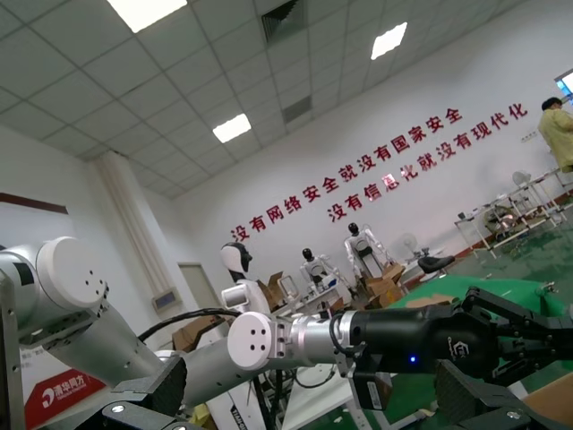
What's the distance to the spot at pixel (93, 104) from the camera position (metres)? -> 3.667 metres
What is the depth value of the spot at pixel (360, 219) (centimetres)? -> 606.3 centimetres
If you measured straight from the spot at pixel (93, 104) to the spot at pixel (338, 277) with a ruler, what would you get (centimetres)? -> 393.0 centimetres
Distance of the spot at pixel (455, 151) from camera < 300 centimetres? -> no
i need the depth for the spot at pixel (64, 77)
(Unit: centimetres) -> 318.9 centimetres
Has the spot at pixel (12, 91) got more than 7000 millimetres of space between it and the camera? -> no
